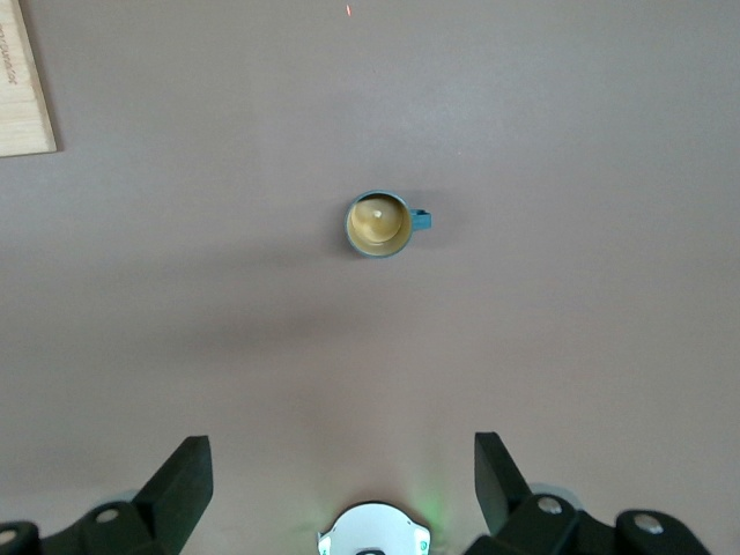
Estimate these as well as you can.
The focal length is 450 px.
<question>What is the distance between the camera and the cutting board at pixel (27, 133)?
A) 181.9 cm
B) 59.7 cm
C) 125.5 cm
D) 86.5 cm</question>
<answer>B</answer>
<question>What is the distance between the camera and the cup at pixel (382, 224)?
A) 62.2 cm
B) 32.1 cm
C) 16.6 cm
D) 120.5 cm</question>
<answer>A</answer>
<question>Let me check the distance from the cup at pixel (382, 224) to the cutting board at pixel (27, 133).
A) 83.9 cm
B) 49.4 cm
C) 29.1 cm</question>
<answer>B</answer>
